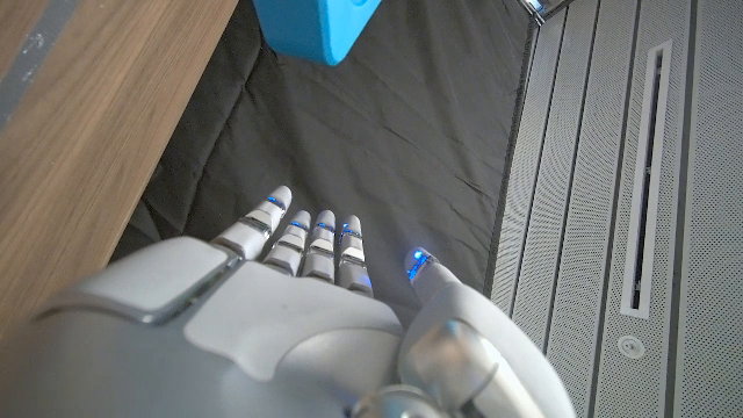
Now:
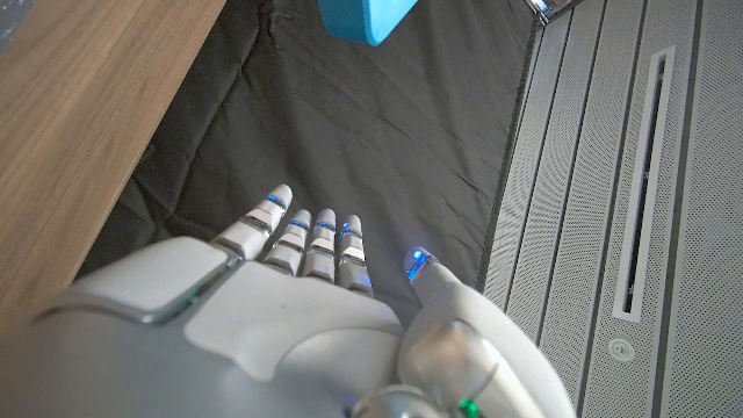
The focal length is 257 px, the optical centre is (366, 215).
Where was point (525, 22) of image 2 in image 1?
[521, 24]
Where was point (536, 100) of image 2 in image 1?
[534, 100]
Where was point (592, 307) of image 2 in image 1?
[600, 304]
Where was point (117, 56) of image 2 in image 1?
[128, 85]
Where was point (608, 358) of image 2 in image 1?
[618, 355]
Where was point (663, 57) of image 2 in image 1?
[660, 51]
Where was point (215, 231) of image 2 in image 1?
hidden
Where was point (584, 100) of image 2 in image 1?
[582, 97]
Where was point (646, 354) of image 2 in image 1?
[656, 351]
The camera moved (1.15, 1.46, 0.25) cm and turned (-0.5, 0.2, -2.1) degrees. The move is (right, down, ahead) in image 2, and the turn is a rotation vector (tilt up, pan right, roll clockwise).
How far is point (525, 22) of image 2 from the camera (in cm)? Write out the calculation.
Match in image 1: (521, 24)
Lens distortion: small, but non-square pixels can throw off triangulation
Depth ≈ 96.0 cm
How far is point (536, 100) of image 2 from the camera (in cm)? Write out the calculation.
Match in image 1: (534, 100)
Lens distortion: small, but non-square pixels can throw off triangulation
Depth ≈ 174.3 cm
